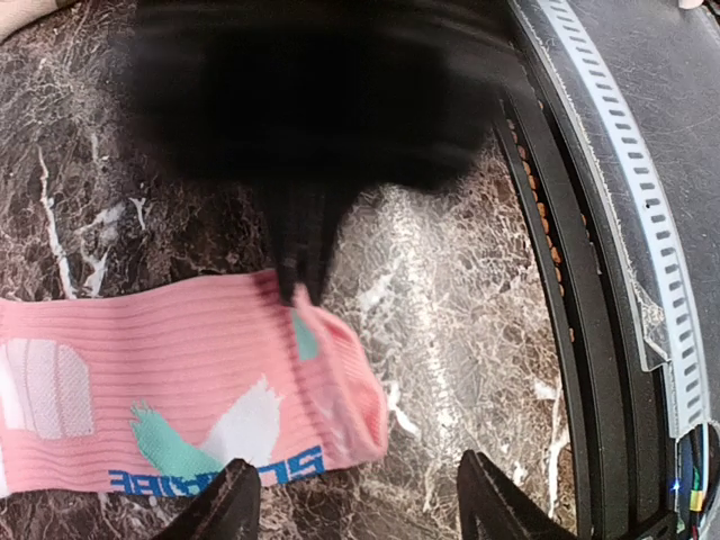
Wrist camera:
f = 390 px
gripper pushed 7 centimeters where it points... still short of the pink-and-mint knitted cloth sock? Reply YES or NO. NO
